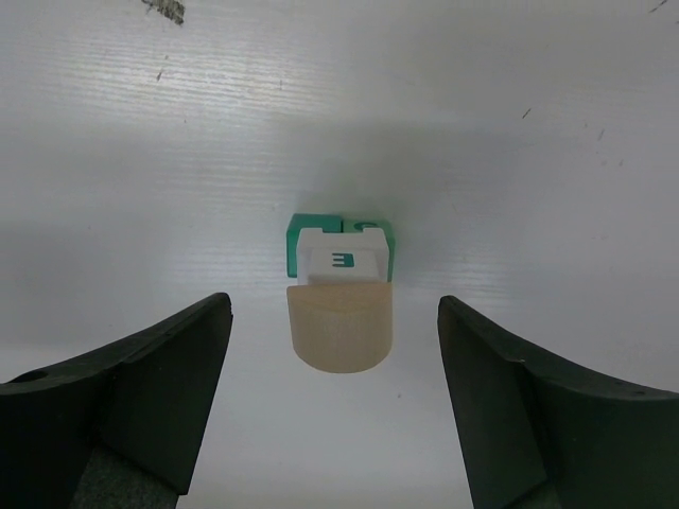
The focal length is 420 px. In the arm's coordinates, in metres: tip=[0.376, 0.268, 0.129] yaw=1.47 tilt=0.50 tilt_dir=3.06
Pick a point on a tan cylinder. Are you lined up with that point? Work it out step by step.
Tan cylinder: at (341, 322)
Going straight down, the gripper lands at: (336, 269)
Gap right in the image ≈ 0.003 m
Gap up in the image ≈ -0.012 m
Image right, in the arm's axes = (cos(yaw), sin(yaw)) = (cos(1.47), sin(1.47)) = (0.101, 0.995)
Image up, in the arm's axes = (-sin(yaw), cos(yaw)) = (-0.995, 0.101)
Move = gap right · image right + gap up · image up = 0.003 · (0.101, 0.995) + (-0.012) · (-0.995, 0.101) = (0.012, 0.002) m
Goal = tip + move = (0.376, 0.268) + (0.012, 0.002) = (0.388, 0.270) m
Distance to move = √(0.012² + 0.002²) = 0.012 m
Lined up (within 0.02 m)? 0.012 < 0.02, so yes
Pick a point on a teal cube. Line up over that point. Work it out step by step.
Teal cube: at (331, 223)
Going straight down, the gripper lands at: (336, 269)
Gap right in the image ≈ -0.006 m
Gap up in the image ≈ -0.002 m
Image right, in the arm's axes = (cos(yaw), sin(yaw)) = (cos(1.47), sin(1.47)) = (0.101, 0.995)
Image up, in the arm's axes = (-sin(yaw), cos(yaw)) = (-0.995, 0.101)
Move = gap right · image right + gap up · image up = -0.006 · (0.101, 0.995) + (-0.002) · (-0.995, 0.101) = (0.001, -0.006) m
Goal = tip + move = (0.376, 0.268) + (0.001, -0.006) = (0.377, 0.262) m
Distance to move = √(0.001² + (-0.006)²) = 0.006 m
Lined up before moving (within 0.02 m)? 0.006 < 0.02, so yes
